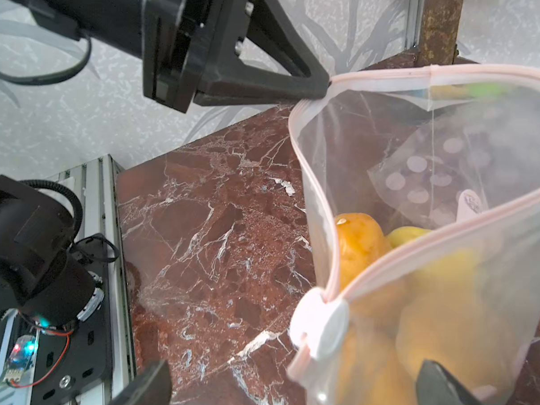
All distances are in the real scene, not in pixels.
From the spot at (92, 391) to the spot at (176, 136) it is 18 in.
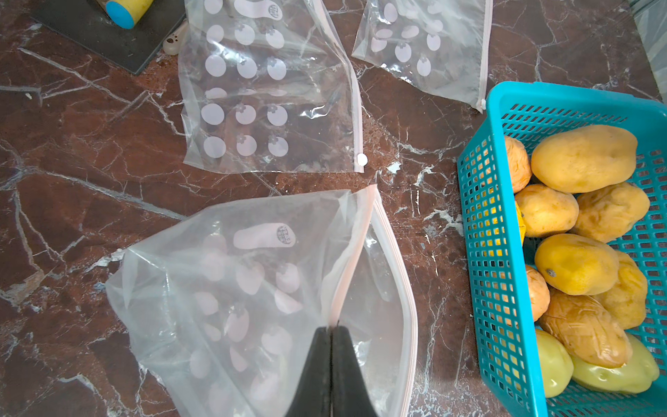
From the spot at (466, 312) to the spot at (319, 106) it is 13 in.
